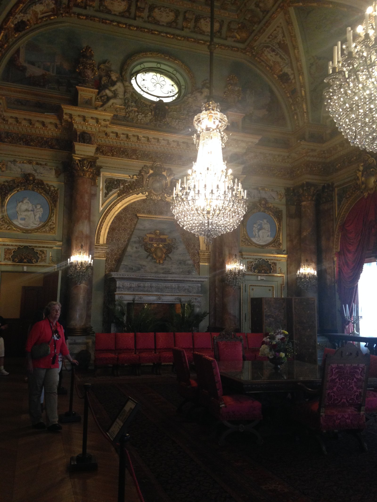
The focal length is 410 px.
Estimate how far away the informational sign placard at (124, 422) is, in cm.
252.0
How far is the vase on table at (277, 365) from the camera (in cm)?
536.7
